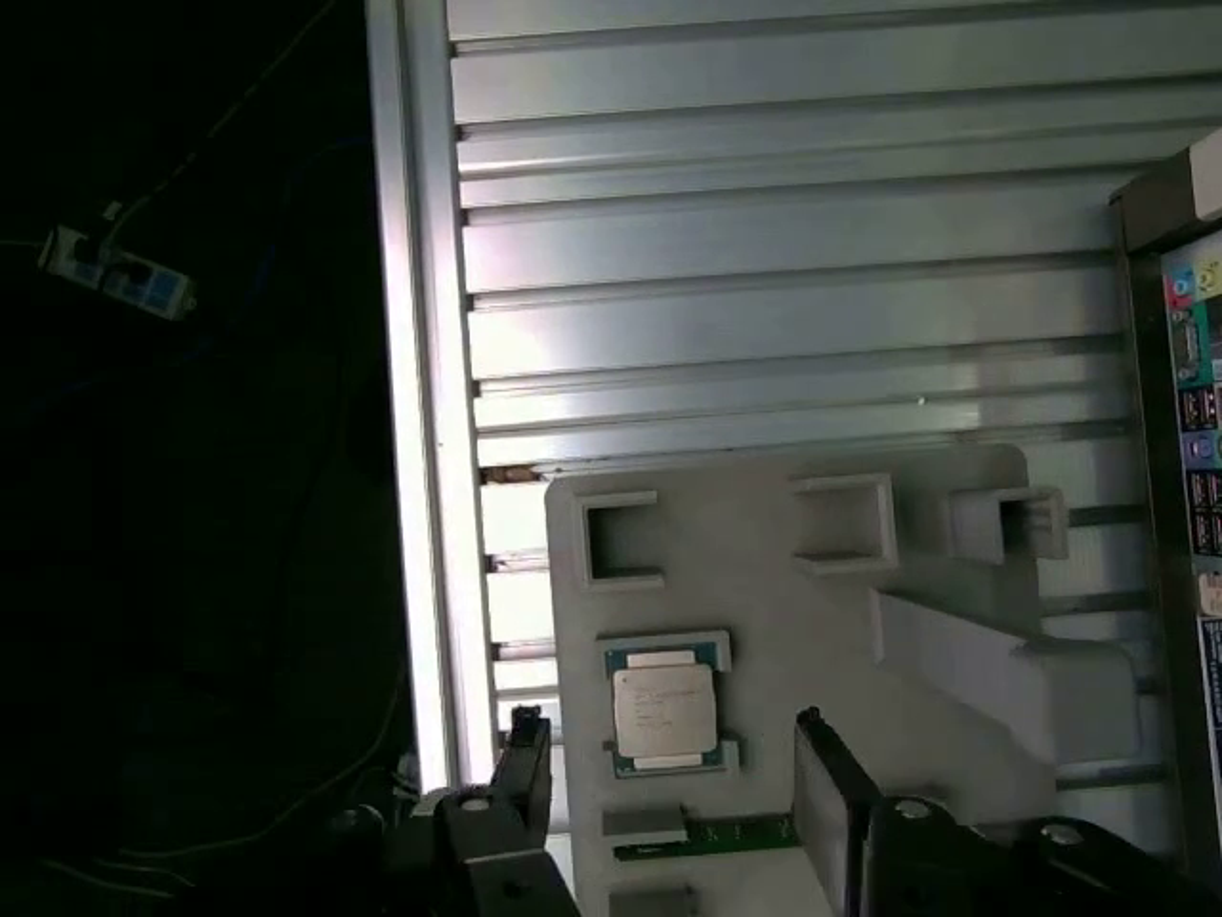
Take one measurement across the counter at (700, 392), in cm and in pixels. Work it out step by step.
Physical size ≈ 33.9 cm
Opposite edges: (394, 392), (1135, 392)
Apparent size = 1135 - 394 = 741 px
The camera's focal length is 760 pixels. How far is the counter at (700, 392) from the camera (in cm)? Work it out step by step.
Depth = focal length · physical size / apparent size = 760 · 33.9 / 741 = 34.8 cm
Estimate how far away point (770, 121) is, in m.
0.348
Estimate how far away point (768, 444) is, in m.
0.345
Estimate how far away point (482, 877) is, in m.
0.088
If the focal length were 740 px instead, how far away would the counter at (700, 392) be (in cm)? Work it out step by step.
Depth = focal length · physical size / apparent size = 740 · 33.9 / 741 = 33.9 cm
